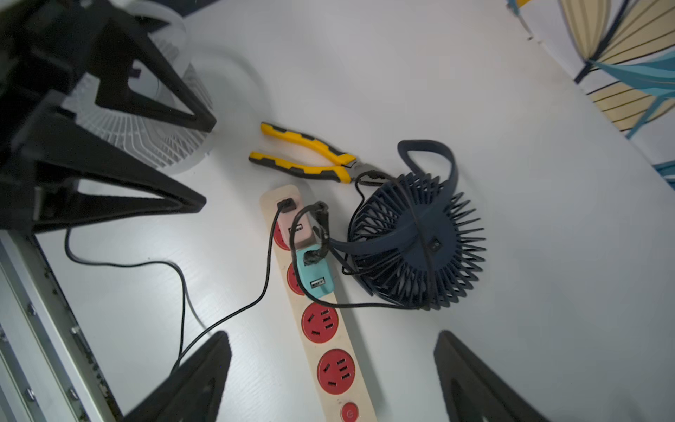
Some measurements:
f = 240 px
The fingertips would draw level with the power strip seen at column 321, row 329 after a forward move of 98 mm.
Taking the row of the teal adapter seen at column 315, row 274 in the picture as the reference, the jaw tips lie below it.
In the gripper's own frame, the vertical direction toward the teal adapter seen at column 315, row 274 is down.
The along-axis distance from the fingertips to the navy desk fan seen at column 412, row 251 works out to 122 mm.
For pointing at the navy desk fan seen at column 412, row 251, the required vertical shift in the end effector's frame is down.
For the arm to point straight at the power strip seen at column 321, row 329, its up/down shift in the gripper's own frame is 119 mm down.
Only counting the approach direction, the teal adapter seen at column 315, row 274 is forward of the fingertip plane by 92 mm.
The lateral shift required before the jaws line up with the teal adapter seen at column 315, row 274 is 15 mm to the left.
